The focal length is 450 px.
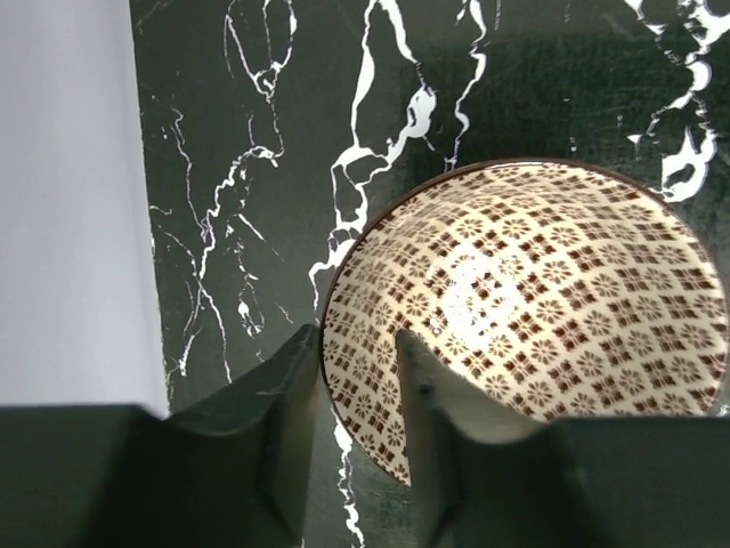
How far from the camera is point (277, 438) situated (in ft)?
0.234

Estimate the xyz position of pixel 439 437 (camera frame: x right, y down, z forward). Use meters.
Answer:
(0.012, 0.027, 0.074)

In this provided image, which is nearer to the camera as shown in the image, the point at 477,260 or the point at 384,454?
the point at 384,454

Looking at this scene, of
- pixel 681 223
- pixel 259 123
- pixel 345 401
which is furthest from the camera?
pixel 259 123

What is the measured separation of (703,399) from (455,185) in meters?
0.093

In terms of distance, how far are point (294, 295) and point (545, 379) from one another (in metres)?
0.122

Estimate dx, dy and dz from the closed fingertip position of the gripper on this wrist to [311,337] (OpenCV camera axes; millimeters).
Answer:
(-14, -2, -18)

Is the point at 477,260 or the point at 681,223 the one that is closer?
the point at 681,223

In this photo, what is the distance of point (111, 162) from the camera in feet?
0.736

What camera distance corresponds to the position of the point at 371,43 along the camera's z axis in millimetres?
187

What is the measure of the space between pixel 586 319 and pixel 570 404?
3.2cm

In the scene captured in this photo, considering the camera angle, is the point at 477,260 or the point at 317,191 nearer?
the point at 477,260

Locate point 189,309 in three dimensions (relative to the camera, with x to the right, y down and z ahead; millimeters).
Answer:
(-97, 17, 242)

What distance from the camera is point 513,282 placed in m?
0.174

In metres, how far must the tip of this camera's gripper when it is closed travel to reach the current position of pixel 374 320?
0.014

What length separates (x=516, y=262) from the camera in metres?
0.170

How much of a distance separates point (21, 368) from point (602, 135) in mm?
266

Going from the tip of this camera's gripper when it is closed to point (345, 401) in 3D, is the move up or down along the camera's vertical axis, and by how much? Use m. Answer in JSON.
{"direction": "down", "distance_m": 0.021}

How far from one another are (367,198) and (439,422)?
14.3 cm

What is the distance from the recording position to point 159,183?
227 millimetres

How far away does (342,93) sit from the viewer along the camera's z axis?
0.195 m

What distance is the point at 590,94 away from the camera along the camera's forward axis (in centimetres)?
17.2

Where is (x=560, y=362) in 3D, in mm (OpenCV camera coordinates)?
(74, 32, 168)

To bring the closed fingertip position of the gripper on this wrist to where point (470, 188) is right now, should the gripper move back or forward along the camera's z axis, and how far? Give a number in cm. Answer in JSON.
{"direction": "back", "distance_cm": 2.0}

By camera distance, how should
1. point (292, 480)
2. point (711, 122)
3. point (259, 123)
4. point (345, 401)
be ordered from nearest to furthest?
point (292, 480), point (345, 401), point (711, 122), point (259, 123)

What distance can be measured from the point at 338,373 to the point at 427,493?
62 millimetres

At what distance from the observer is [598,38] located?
167mm
